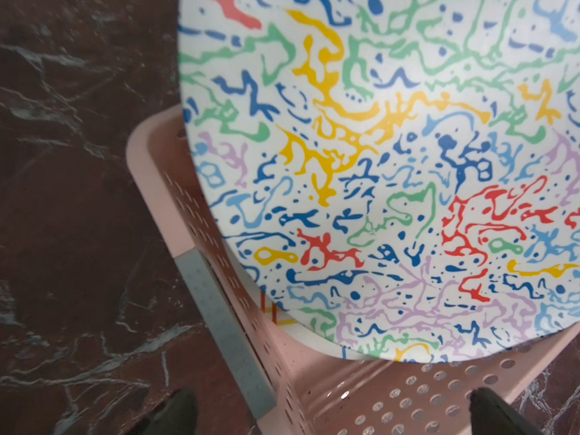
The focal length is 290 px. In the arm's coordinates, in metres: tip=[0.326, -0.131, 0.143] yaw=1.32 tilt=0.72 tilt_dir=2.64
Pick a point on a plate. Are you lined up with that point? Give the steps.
Plate: pixel (432, 160)
Where the gripper would land if lowered straight down: (297, 348)
Offset right in the picture ≈ 0.050 m
Offset up in the picture ≈ 0.090 m
Picture right, in the arm's axes = (cos(yaw), sin(yaw)) = (cos(1.32), sin(1.32)) = (0.248, 0.969)
Picture up, in the arm's axes = (-sin(yaw), cos(yaw)) = (-0.969, 0.248)
Move = offset right × picture right + offset up × picture up = 0.050 × (0.248, 0.969) + 0.090 × (-0.969, 0.248) = (-0.075, 0.071) m
Goal = tip + move = (0.326, -0.131) + (-0.075, 0.071) = (0.251, -0.060) m
Length of the move = √((-0.075)² + 0.071²) = 0.103 m
Lined up (within 0.02 m)? 0.103 ≥ 0.02, so no
